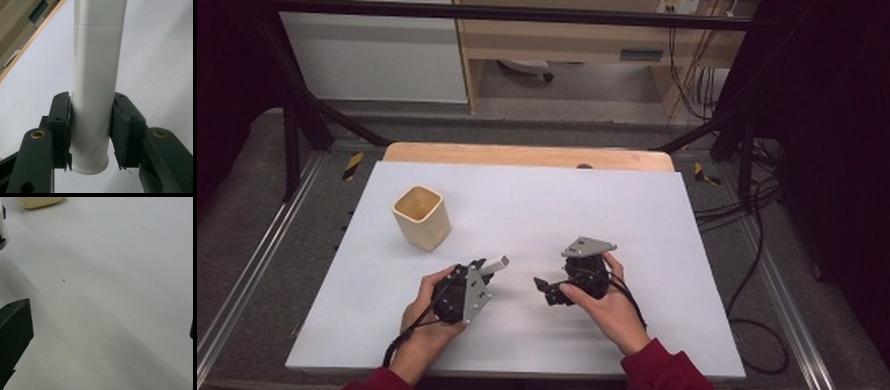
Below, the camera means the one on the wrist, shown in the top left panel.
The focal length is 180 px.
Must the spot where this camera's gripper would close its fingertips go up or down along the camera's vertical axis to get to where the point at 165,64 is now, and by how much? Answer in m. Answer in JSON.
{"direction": "up", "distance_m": 0.038}

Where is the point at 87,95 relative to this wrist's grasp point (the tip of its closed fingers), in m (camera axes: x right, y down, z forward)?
(0.003, -0.008, -0.029)

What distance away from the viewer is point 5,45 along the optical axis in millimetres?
1263

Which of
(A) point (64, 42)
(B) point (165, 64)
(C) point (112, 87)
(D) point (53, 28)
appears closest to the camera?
(C) point (112, 87)

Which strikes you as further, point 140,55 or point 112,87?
point 140,55

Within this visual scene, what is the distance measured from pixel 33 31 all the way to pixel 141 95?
1.455 meters

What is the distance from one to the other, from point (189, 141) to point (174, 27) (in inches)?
4.90

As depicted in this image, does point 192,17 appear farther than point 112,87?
Yes

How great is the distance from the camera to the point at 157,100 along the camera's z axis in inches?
6.37

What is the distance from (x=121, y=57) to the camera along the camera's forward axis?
0.215 metres

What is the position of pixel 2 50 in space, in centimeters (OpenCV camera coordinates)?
(-72.9, -35.9, 125.7)

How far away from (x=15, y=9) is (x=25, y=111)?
1.301 m

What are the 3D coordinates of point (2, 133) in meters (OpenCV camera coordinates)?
(-0.152, 0.059, 0.261)

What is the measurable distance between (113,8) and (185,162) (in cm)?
6.4

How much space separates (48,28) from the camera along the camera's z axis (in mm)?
384

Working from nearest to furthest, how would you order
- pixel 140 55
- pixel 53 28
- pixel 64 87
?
1. pixel 140 55
2. pixel 64 87
3. pixel 53 28

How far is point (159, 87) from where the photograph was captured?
16.8 cm

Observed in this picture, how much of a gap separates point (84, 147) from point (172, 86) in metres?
0.106

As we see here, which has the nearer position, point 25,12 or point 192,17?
point 192,17

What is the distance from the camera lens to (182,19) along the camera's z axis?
0.198 meters

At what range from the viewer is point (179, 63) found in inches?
6.76

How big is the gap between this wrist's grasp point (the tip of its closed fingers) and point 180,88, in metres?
0.090

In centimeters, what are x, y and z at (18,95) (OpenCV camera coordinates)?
(-13.9, -0.2, 29.6)

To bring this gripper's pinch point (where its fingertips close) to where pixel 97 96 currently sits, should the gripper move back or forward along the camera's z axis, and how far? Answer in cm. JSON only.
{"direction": "back", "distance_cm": 2.8}

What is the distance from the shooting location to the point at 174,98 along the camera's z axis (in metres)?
0.155

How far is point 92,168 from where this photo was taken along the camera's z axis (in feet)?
0.326

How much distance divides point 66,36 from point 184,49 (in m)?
0.208
